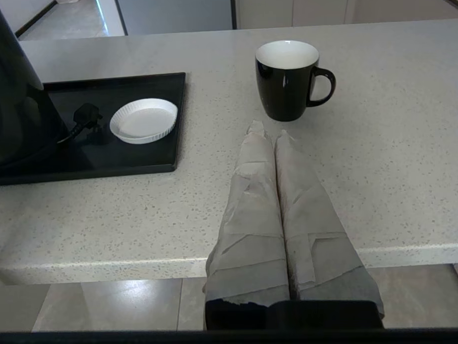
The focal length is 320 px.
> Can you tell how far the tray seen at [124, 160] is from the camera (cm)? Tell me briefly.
Maybe 43.4 cm.
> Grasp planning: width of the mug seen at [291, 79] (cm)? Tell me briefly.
Probably around 9.3 cm.
